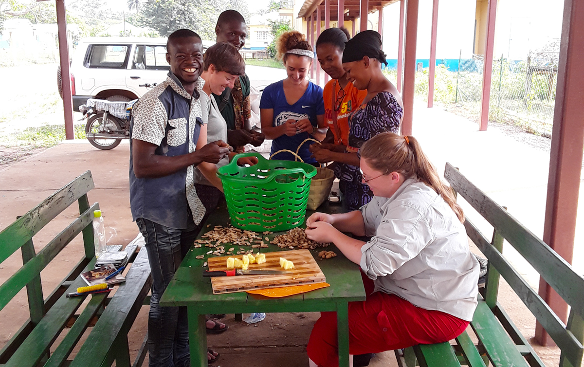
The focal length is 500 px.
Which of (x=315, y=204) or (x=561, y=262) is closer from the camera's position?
(x=561, y=262)

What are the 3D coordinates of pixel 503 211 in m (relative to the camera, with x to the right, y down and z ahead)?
(1.07, 0.14, 2.50)

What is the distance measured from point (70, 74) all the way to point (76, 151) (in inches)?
69.3

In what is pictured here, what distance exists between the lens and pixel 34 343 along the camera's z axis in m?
2.29

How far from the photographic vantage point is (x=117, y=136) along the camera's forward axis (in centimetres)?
976

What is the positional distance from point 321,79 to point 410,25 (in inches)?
803

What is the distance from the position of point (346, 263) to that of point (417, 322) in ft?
1.33

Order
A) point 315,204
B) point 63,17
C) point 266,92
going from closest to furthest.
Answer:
1. point 315,204
2. point 266,92
3. point 63,17

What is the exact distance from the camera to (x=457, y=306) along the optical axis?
7.06 ft

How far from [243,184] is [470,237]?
161 centimetres

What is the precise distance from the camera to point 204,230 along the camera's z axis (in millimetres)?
2551

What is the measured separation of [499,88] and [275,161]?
1265 centimetres

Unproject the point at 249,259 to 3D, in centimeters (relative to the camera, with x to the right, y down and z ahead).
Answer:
(-18, 32, 205)

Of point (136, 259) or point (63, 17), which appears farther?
point (63, 17)

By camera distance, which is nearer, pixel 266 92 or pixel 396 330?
pixel 396 330

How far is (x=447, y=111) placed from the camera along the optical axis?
16844 millimetres

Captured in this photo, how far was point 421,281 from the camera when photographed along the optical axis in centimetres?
213

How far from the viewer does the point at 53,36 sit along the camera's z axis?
85.0ft

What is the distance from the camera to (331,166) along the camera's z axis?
3432 millimetres

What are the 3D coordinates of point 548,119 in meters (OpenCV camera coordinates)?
(5.85, -1.47, 11.30)

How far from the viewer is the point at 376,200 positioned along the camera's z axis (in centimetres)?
251

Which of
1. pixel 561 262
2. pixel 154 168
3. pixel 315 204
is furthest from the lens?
pixel 315 204

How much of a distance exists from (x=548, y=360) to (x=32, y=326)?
2.96 metres
